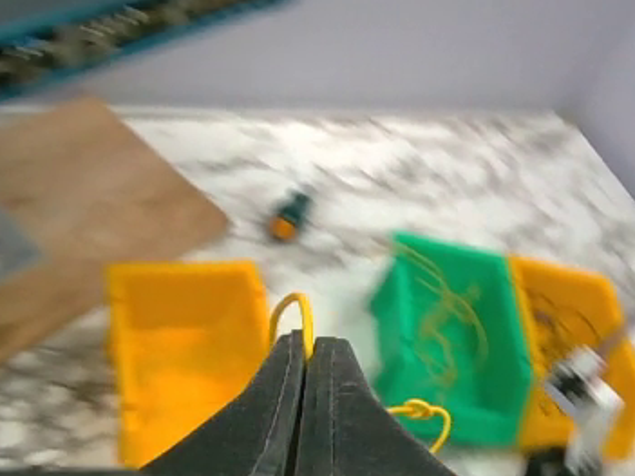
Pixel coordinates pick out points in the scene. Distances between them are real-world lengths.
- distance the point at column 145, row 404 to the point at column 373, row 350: 0.217 meters
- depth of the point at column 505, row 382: 0.613 meters
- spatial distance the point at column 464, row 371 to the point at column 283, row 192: 0.270 meters
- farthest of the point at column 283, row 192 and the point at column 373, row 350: the point at column 283, row 192
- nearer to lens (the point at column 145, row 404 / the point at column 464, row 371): the point at column 145, row 404
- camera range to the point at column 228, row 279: 0.583 meters
